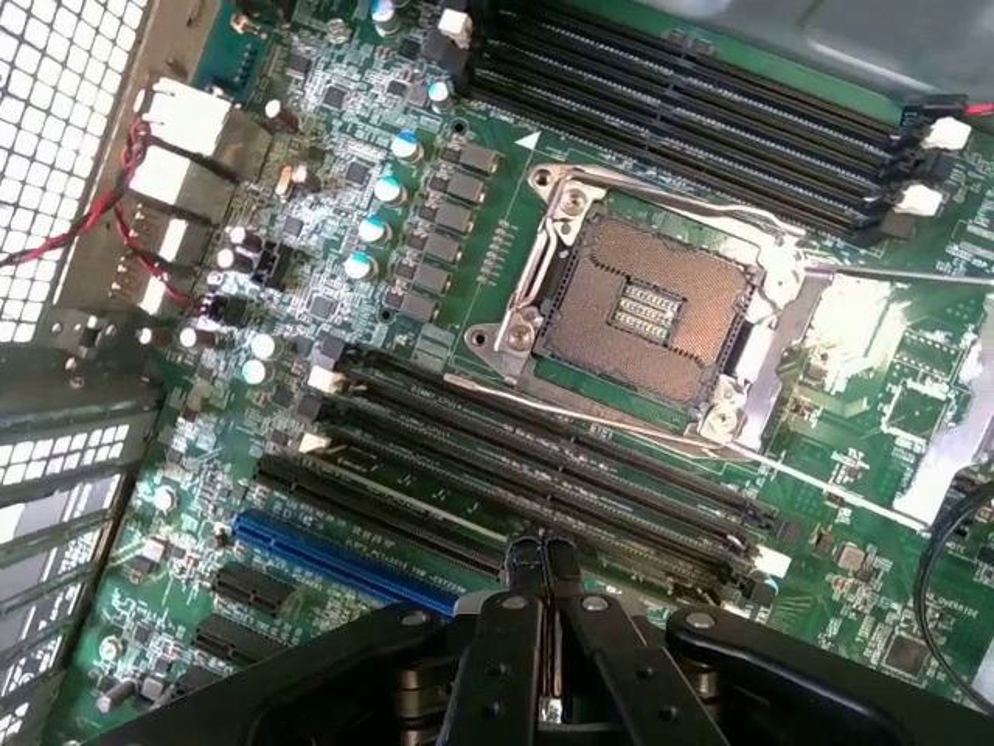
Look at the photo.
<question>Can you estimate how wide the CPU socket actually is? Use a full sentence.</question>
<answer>The real width of the CPU socket is roughly 2.3 inches.</answer>
